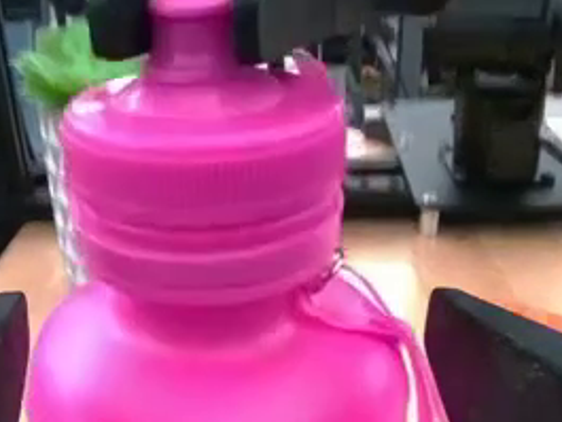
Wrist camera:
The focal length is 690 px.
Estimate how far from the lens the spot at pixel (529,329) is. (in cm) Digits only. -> 9.4
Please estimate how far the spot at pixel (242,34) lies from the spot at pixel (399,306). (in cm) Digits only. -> 32.1
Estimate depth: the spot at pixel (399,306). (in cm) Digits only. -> 40.9
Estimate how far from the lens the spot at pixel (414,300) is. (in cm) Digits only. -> 41.6
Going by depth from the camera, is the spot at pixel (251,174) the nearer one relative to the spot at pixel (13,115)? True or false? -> True.
